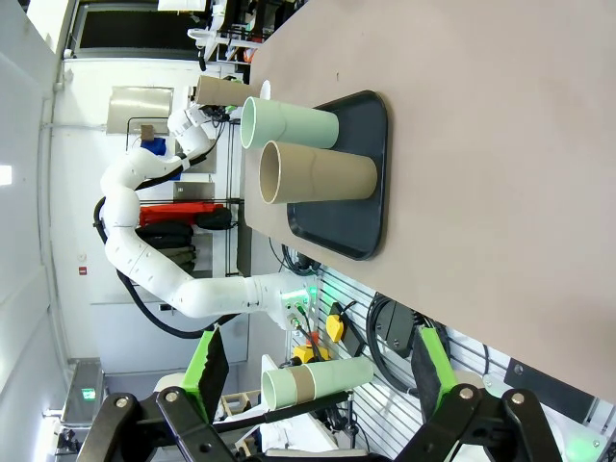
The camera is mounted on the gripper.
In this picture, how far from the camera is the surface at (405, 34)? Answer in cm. Estimated at 41.8 centimeters.
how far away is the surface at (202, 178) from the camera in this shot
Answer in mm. I'd estimate 4167 millimeters.
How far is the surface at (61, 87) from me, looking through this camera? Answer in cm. Depth: 325.7 centimeters.
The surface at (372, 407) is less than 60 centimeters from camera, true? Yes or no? no
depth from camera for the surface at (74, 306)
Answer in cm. I'd estimate 385.4 centimeters.
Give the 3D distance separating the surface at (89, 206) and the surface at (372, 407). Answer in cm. It comes to 423.1 centimeters.
